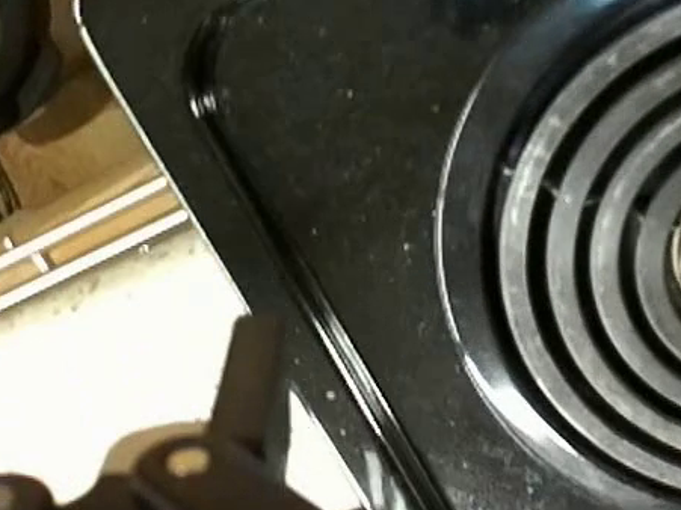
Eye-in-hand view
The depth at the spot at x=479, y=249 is 301 mm.
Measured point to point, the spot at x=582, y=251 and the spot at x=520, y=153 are 31 mm apart.
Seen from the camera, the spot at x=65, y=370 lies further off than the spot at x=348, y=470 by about 75 mm.
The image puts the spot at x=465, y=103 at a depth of 290 mm.
